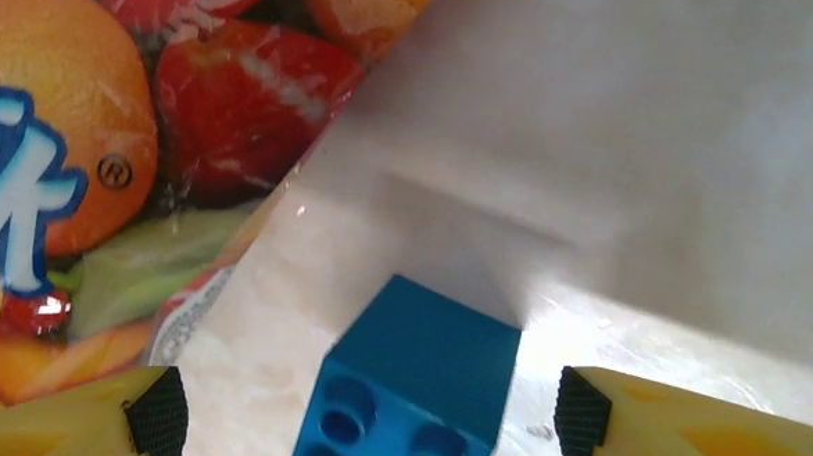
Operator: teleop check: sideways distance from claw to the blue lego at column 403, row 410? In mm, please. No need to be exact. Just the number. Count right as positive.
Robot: 5
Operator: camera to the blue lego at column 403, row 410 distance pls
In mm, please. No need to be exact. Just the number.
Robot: 89
